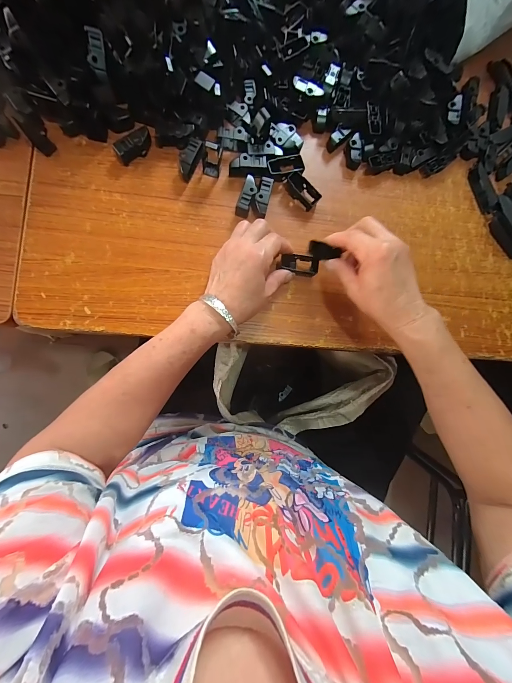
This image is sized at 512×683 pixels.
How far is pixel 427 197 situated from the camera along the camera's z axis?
0.425 meters

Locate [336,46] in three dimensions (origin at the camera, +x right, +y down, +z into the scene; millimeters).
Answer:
(108, -393, 380)

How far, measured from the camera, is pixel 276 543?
0.701 feet

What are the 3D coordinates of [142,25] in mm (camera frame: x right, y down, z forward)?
(-126, -350, 317)

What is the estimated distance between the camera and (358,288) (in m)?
0.318

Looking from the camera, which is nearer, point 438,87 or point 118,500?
point 118,500

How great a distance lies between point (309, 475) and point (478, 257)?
15.87 inches

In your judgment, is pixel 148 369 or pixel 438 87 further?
pixel 438 87

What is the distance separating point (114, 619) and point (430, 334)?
0.328m

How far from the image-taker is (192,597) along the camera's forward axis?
0.571 feet

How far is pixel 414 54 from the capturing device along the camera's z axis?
0.380 m

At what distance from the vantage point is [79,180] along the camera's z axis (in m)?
0.360

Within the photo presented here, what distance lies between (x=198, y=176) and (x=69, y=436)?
344 millimetres

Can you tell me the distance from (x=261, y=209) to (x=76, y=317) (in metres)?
0.271

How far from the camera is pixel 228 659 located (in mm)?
154

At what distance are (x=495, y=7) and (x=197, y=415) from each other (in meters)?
0.683

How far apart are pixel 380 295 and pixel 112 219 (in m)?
0.337

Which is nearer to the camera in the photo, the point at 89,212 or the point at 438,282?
the point at 89,212

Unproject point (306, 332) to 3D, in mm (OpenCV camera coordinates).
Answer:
(69, -12, 388)

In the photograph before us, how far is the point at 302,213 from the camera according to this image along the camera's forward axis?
1.316 feet

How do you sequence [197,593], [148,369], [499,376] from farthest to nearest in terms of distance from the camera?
[499,376] → [148,369] → [197,593]

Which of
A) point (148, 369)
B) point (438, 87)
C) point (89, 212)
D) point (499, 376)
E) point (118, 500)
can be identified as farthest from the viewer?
point (499, 376)

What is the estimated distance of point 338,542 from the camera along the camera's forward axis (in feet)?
0.742
